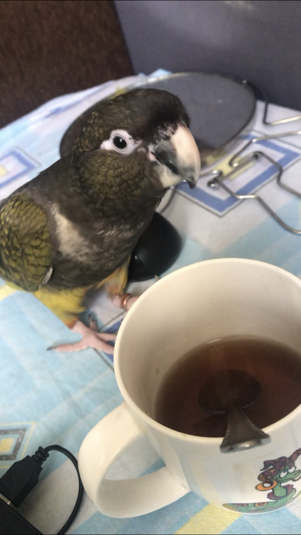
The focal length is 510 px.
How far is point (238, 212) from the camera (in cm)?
35.2
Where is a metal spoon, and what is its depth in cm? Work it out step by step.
Pixel: (233, 403)
Edges: (221, 371), (248, 448)
Apparent size = √((248 − 221)² + (448 − 371)²) = 82 px
Real size ≈ 3.6 cm
Depth = focal length × real size ÷ apparent size = 510 × 3.6 ÷ 82 = 22.4 cm
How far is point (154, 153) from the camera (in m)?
0.25
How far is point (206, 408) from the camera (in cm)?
22.0
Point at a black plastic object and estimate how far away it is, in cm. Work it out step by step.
Pixel: (155, 250)
Edges: (136, 281), (170, 223)
Apparent size = √((170 − 136)² + (281 − 223)²) = 67 px
Real size ≈ 4.5 cm
Depth = focal length × real size ÷ apparent size = 510 × 4.5 ÷ 67 = 34.3 cm
